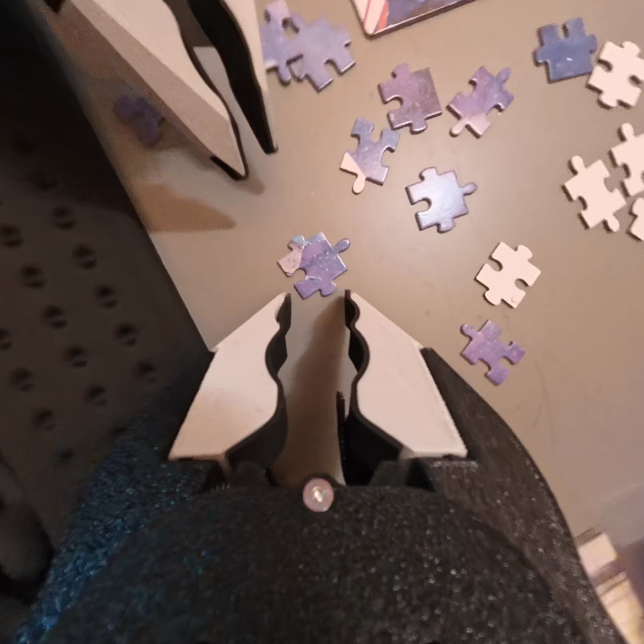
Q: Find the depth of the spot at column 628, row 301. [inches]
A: 6.6 inches.
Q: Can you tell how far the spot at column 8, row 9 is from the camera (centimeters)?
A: 13.3 centimeters.
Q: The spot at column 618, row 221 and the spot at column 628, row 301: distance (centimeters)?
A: 5.0 centimeters.
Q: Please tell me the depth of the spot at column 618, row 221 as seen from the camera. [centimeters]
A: 16.6 centimeters.
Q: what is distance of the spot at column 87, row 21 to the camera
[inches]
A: 2.9 inches.
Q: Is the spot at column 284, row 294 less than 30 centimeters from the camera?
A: Yes.
